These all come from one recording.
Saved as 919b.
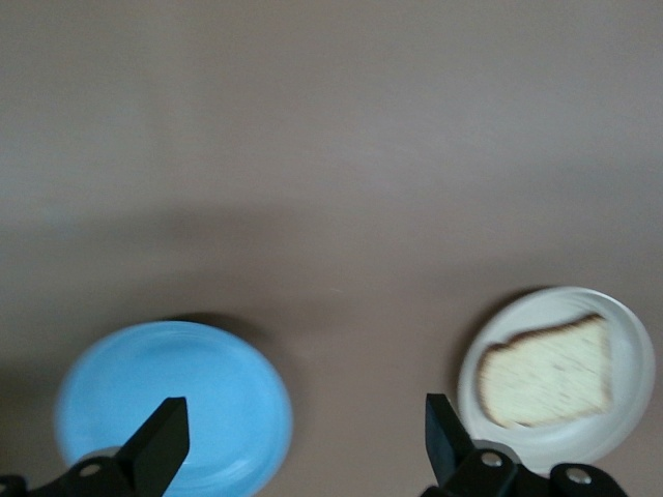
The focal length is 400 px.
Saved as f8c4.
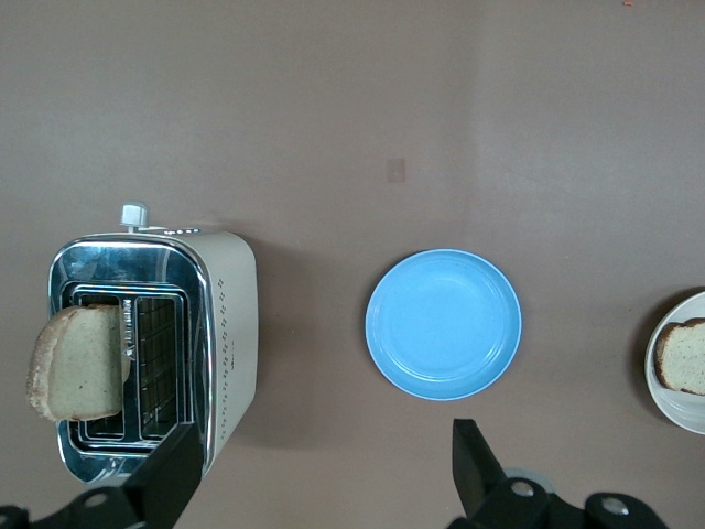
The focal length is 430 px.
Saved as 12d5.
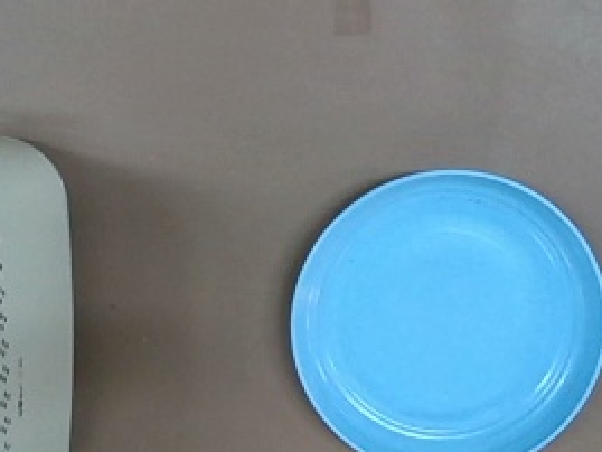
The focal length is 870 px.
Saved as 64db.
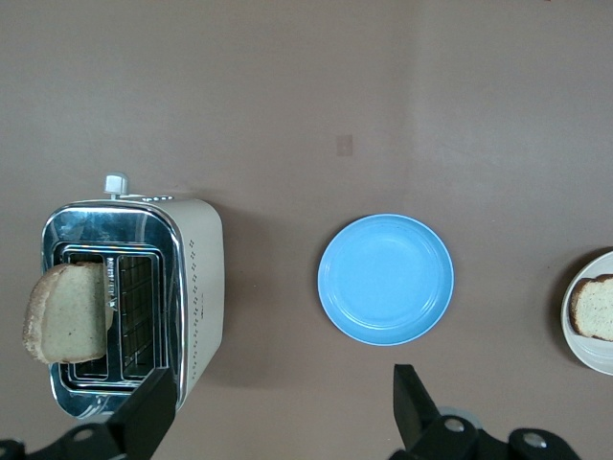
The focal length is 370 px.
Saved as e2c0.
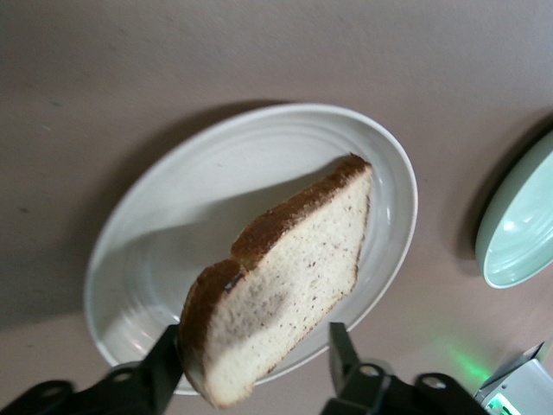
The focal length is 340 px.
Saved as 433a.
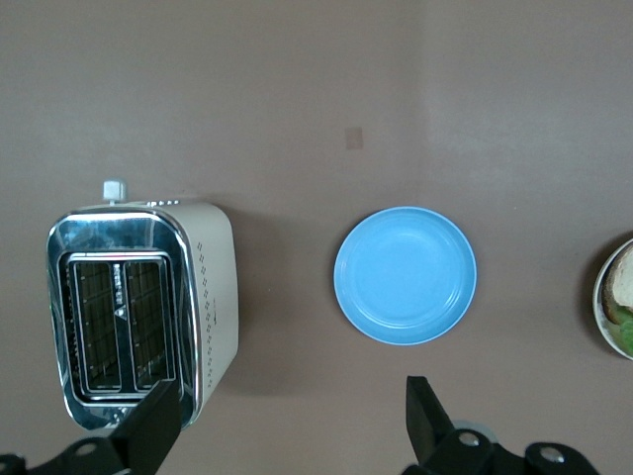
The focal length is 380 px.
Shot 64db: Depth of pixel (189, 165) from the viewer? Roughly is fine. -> 55 cm
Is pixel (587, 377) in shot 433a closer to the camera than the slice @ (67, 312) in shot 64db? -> no
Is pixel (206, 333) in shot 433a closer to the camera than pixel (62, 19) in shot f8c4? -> yes
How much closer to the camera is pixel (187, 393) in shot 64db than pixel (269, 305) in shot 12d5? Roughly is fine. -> 15 cm
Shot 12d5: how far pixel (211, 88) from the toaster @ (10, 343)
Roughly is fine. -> 21 cm
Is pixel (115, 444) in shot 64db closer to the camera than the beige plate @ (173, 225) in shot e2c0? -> yes
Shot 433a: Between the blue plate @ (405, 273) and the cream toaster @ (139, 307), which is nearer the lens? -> the cream toaster
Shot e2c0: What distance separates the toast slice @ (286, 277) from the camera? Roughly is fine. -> 17 cm
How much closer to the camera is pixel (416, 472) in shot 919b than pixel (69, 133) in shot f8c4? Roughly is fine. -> 11 cm
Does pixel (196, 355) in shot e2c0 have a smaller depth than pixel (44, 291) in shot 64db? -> yes
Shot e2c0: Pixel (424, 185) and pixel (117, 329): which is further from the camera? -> pixel (424, 185)
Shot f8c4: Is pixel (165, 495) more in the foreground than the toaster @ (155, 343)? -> yes
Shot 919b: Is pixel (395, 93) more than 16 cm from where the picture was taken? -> yes
